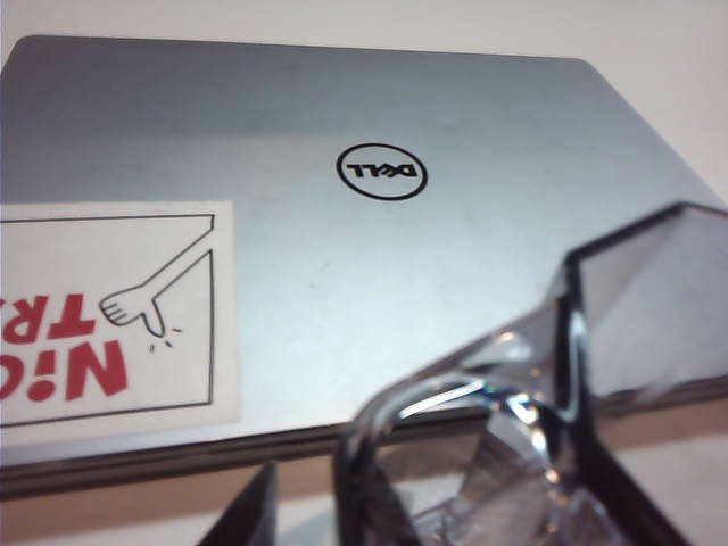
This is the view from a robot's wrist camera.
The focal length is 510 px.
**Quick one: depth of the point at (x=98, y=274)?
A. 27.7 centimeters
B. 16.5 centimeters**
B.

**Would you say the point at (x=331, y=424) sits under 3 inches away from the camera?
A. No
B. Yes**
A.

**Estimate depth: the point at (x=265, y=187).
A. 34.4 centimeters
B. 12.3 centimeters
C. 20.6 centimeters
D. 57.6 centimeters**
C.

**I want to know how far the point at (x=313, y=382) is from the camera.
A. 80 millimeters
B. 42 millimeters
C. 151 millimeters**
C.

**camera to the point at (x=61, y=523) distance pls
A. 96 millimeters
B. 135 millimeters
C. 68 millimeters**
B.

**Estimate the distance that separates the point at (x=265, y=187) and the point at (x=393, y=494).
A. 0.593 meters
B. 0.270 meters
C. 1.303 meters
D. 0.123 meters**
D.

